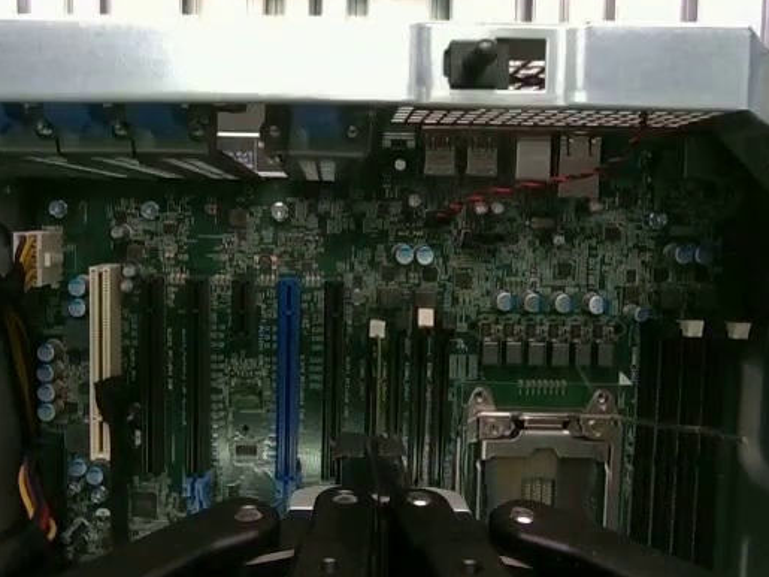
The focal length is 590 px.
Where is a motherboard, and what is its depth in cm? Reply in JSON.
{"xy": [268, 319], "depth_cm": 27.0}
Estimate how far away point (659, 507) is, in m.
0.271
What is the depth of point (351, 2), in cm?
28.1
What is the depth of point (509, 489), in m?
0.270
